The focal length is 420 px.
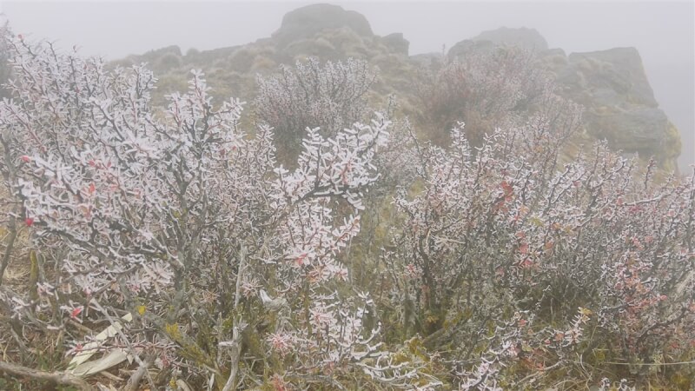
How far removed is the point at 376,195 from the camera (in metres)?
3.86

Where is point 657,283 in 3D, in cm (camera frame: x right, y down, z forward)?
(193, 55, 262)

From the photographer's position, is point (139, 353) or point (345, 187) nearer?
point (345, 187)

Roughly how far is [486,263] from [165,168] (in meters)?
1.85

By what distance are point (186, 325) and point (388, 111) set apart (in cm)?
294

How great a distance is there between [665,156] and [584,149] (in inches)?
111

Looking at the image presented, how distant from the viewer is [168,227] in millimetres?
1871

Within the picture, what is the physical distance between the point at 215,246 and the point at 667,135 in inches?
454

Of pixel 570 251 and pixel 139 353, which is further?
pixel 570 251

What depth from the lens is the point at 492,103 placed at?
672 cm

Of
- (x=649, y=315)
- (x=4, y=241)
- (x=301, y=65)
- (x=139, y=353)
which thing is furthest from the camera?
(x=301, y=65)

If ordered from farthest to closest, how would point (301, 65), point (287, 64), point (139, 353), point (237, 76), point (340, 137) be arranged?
point (287, 64) → point (237, 76) → point (301, 65) → point (139, 353) → point (340, 137)

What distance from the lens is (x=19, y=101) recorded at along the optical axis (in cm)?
536

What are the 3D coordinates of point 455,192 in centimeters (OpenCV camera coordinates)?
(67, -2, 259)

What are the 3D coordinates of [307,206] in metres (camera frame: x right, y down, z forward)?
(-0.20, 0.05, 2.05)

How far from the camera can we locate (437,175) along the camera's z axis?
2.62 m

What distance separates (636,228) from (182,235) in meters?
3.21

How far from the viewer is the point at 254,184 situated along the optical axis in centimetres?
252

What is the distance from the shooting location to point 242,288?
214cm

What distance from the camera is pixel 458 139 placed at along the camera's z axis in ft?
10.4

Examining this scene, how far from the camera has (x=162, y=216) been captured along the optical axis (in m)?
1.77

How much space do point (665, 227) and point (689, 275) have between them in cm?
39

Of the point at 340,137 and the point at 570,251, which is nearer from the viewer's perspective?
the point at 340,137
